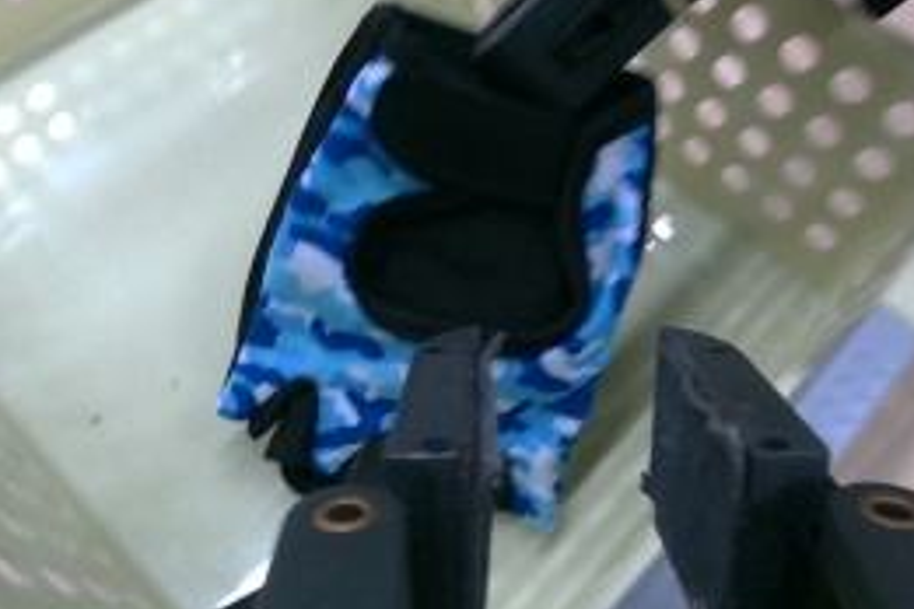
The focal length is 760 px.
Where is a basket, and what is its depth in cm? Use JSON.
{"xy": [43, 75], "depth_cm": 27.1}
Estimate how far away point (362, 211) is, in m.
0.175
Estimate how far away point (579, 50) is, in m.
0.160
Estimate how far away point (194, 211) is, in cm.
24.8
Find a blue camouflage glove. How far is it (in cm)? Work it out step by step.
Location: (457, 222)
Opposite edges: (267, 225), (614, 324)
Size in pixels = sqrt((614 - 267)**2 + (324 - 225)**2) = 361 px
Physical size ~ 8.6 cm
Depth = focal length * physical size / size in pixels = 760 * 8.6 / 361 = 18.1 cm
